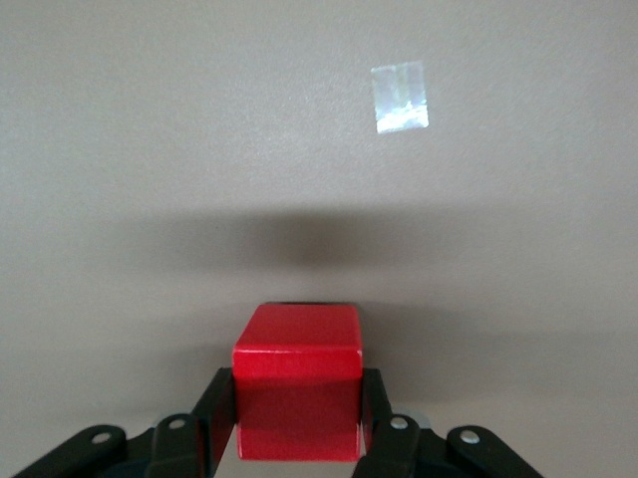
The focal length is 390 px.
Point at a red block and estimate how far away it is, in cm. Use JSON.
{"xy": [296, 394], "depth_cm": 14.6}
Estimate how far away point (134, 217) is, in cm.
19.2
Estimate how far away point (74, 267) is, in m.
0.197
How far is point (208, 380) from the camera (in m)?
0.206
